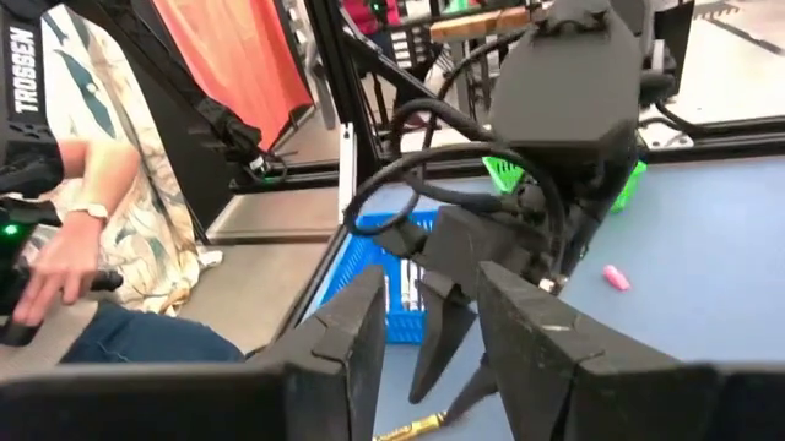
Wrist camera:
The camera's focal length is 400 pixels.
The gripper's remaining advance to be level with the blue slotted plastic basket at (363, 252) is 13 in.
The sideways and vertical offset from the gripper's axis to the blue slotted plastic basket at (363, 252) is 2 in to the left and 6 in down.
